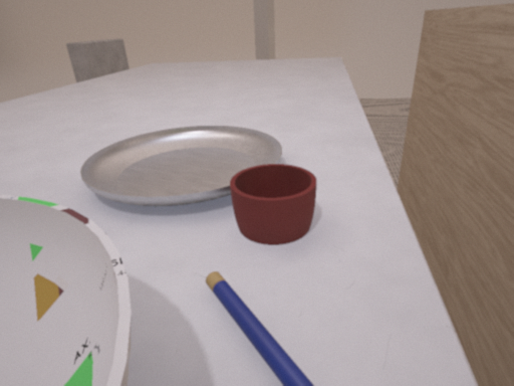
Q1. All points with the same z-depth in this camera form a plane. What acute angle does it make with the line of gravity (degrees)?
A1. 27°

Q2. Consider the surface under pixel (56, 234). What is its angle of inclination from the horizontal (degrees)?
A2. 64°

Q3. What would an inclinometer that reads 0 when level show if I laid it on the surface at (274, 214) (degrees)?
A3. 88°

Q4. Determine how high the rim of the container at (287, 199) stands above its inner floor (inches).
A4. 1.3 inches

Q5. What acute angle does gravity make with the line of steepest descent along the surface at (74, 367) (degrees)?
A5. 46°

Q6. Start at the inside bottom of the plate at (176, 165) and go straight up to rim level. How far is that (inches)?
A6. 0.8 inches

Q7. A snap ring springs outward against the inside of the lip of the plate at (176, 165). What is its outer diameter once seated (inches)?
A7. 8.1 inches

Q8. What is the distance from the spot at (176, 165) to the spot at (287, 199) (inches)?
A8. 7.8 inches

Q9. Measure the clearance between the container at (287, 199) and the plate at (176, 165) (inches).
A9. 0.3 inches

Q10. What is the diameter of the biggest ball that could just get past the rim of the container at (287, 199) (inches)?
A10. 2.3 inches

